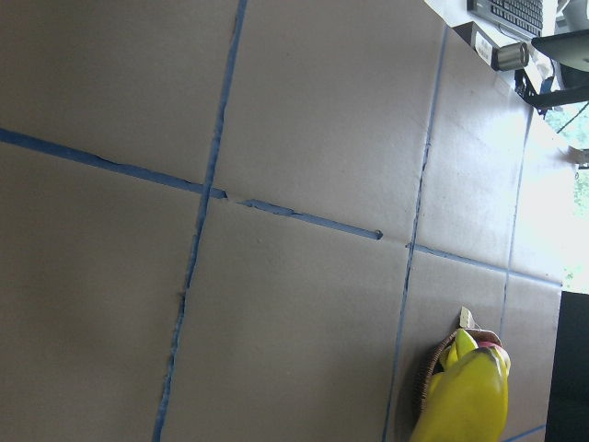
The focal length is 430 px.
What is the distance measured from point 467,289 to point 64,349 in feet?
2.366

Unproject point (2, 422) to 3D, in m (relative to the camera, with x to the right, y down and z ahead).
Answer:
(-0.231, 0.157, 0.334)

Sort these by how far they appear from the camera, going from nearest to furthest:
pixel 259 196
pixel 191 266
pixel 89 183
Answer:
pixel 89 183 → pixel 191 266 → pixel 259 196

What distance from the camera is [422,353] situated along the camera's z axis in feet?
2.451

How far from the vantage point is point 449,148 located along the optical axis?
0.780m

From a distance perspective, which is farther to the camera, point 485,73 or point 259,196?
point 485,73

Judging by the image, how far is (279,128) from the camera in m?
0.512

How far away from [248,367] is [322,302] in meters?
0.135

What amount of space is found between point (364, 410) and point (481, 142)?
56.7cm

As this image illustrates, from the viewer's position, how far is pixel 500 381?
0.231 metres

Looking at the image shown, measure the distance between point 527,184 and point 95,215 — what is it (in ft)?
3.261

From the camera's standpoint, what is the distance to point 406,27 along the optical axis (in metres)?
0.675

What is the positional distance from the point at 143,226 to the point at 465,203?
636mm

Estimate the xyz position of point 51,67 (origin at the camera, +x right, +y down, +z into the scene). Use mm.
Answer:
(-199, -127, 349)

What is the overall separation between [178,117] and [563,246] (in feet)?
4.021

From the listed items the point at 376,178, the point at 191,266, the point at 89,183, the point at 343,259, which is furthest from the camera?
the point at 376,178

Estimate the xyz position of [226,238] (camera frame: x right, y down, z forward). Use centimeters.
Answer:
(-7.4, 1.7, 46.8)

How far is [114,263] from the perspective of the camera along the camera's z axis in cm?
38.9

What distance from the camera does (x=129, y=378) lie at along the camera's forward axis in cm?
40.1

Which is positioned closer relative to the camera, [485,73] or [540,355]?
[485,73]

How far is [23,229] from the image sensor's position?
1.115ft

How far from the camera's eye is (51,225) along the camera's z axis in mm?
353

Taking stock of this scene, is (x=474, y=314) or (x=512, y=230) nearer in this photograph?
(x=474, y=314)
